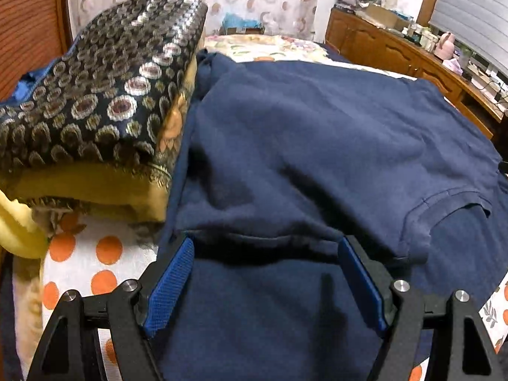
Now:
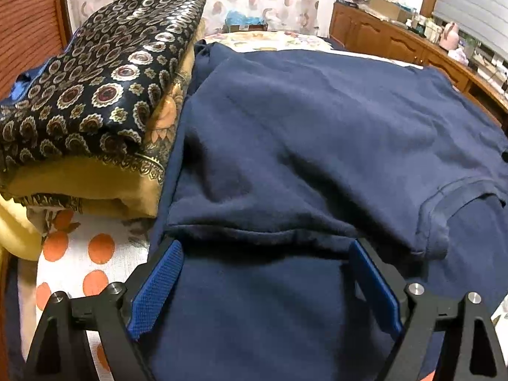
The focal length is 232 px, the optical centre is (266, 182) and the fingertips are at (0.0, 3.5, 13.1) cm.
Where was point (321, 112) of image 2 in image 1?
[316, 126]
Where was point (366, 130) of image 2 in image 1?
[357, 143]
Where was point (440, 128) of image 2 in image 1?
[428, 140]
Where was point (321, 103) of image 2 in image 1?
[316, 117]
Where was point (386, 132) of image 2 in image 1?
[376, 145]
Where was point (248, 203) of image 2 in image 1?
[250, 211]
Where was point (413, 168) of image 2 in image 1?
[400, 180]
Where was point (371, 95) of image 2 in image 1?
[363, 109]
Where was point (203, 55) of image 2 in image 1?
[205, 64]
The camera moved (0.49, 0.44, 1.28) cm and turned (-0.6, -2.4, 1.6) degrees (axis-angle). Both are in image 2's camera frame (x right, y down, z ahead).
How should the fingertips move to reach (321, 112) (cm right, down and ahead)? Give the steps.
In image 1: (316, 126)
Lens distortion: too large to triangulate
Depth ≈ 14.1 cm
Right of the camera ≈ 3.5 cm
Down from the camera ≈ -4.5 cm
Offset = (right, down, depth) - fingertips = (3.5, -4.5, 14.1) - (0.0, 3.5, 13.1) = (3.5, -8.0, 1.0) cm
Between the fingers? no
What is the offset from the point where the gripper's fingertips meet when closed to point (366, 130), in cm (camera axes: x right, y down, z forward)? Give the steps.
In image 1: (357, 143)
Lens distortion: small
With the camera's turn undone = (357, 143) rotated by (0.6, 2.4, -1.6) degrees = (367, 137)
Parallax in y = 137 - 130 = 7 px, too small to triangulate
Depth ≈ 14.5 cm
Right of the camera ≈ 6.8 cm
Down from the camera ≈ -3.5 cm
Offset = (right, down, depth) - fingertips = (6.8, -3.5, 14.5) - (0.0, 3.5, 13.1) = (6.8, -7.0, 1.4) cm
Between the fingers? no
